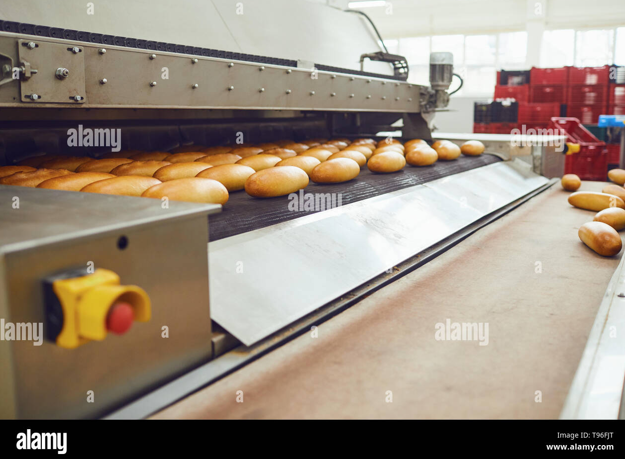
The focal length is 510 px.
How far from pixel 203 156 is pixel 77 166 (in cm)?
43

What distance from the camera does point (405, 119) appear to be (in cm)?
314

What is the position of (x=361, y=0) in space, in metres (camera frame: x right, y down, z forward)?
(0.89, -4.16, 9.31)

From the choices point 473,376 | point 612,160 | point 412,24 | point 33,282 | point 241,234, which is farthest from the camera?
point 412,24

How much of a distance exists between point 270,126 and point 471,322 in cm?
183

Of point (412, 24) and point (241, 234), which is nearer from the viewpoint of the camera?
point (241, 234)

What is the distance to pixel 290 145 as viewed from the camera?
91.4 inches

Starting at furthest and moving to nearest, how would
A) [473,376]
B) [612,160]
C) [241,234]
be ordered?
[612,160] → [241,234] → [473,376]

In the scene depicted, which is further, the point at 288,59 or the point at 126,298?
the point at 288,59

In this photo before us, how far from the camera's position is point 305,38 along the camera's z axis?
2843 millimetres

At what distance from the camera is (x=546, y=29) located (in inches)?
377

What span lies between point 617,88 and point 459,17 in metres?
4.45

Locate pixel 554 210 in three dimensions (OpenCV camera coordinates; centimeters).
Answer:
(114, -9, 241)

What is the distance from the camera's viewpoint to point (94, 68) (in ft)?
3.92

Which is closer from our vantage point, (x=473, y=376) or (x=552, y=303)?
(x=473, y=376)

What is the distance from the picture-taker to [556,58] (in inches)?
392

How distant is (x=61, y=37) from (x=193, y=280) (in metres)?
0.85

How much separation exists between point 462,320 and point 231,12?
6.35 ft

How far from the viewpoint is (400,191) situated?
6.24 ft

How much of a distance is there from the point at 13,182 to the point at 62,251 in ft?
2.74

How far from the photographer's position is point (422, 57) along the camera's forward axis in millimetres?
10880

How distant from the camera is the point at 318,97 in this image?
2020 millimetres

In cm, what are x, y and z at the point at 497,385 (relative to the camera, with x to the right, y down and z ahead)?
(30, 25, 82)
